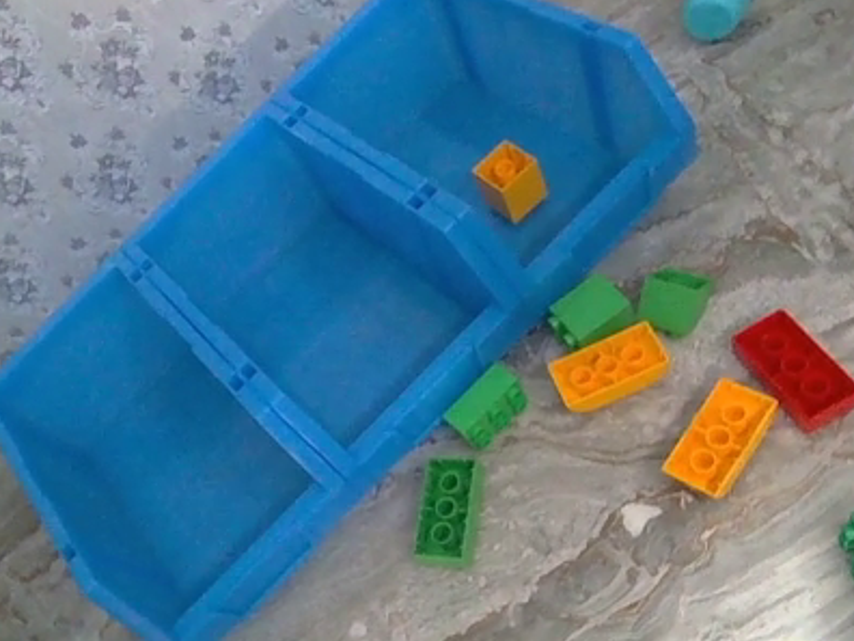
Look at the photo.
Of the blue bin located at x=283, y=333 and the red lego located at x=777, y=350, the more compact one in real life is the red lego.
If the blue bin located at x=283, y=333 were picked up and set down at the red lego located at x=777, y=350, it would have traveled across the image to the right.
